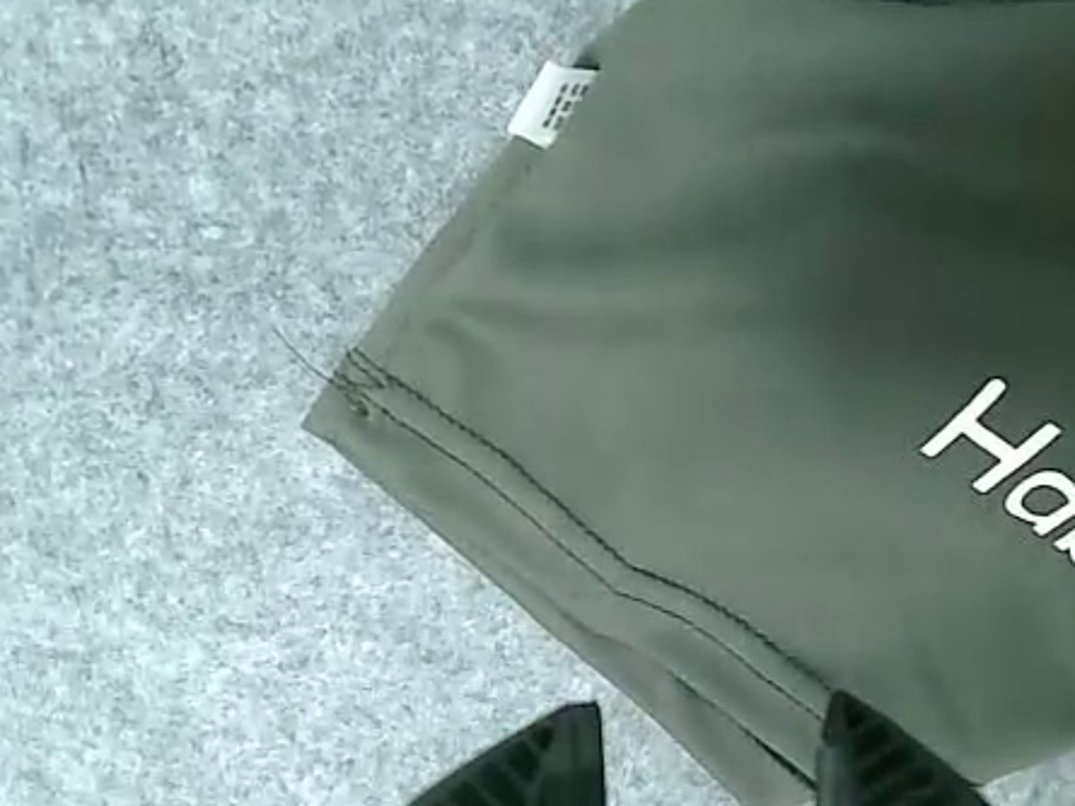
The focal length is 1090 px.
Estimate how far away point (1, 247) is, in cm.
21.5
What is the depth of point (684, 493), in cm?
22.2
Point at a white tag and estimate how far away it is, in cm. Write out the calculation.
Position in the image: (556, 92)
Opposite edges: (527, 139), (572, 67)
Size in the image = √((572 - 527)² + (139 - 67)²) = 85 px
Real size ≈ 1.5 cm
Distance from the camera = focal length × real size / size in the image = 1090 × 1.5 / 85 = 19.2 cm
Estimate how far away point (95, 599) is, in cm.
23.4
